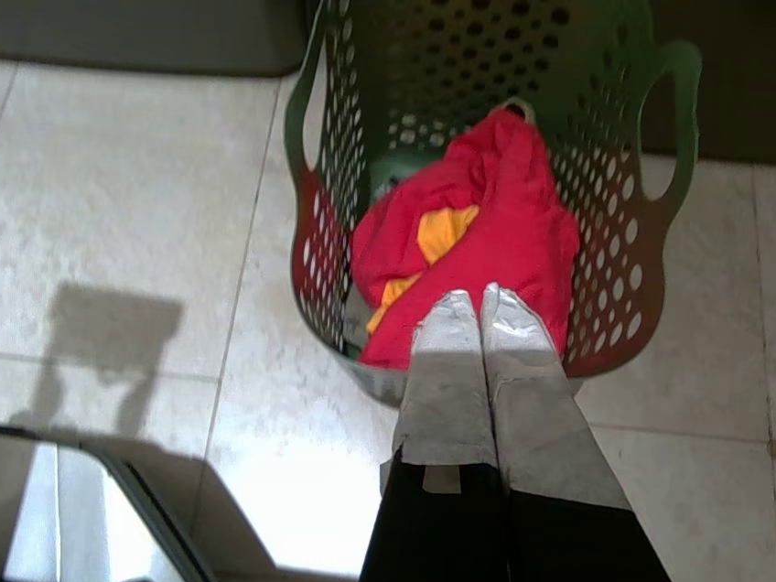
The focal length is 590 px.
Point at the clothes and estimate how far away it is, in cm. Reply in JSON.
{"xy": [509, 220], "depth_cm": 58.3}
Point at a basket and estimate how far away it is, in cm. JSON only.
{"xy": [628, 237], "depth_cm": 49.7}
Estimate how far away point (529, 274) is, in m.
0.578
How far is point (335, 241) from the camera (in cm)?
60.1
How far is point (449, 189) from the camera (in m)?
0.658
